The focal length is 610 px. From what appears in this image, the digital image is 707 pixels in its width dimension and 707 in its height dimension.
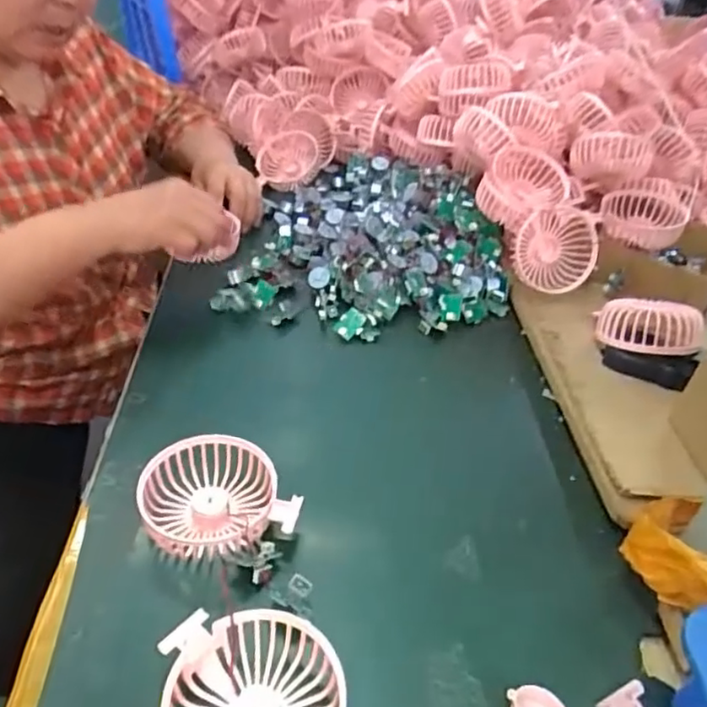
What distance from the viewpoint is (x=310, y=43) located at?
2.968 ft

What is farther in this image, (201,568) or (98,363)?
(98,363)

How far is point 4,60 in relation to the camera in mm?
649

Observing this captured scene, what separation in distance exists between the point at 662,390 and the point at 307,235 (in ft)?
1.323

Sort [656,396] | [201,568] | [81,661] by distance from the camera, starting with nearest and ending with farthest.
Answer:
[81,661], [201,568], [656,396]

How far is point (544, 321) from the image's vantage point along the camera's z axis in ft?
1.999

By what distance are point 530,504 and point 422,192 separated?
0.419 m

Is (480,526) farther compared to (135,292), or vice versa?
(135,292)

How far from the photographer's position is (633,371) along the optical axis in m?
0.540

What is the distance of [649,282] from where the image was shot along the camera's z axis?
0.623 meters

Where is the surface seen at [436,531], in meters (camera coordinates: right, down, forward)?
(0.062, 0.133, 0.461)

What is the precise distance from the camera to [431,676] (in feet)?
1.195

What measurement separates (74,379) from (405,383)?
46.3cm

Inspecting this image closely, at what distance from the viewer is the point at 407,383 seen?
566 millimetres

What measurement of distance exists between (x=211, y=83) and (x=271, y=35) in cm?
13.4

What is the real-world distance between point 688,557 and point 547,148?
1.637 feet

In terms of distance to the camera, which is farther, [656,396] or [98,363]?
[98,363]

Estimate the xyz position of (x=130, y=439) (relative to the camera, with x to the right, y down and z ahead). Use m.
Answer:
(-0.176, 0.067, 0.483)

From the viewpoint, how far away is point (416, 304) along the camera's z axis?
2.077 ft

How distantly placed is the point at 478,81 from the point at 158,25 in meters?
0.630

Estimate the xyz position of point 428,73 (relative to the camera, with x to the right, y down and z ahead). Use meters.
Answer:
(0.095, -0.357, 0.782)

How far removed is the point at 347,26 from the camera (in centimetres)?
85.9

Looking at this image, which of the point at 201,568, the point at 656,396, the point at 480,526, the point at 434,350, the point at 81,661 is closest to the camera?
the point at 81,661
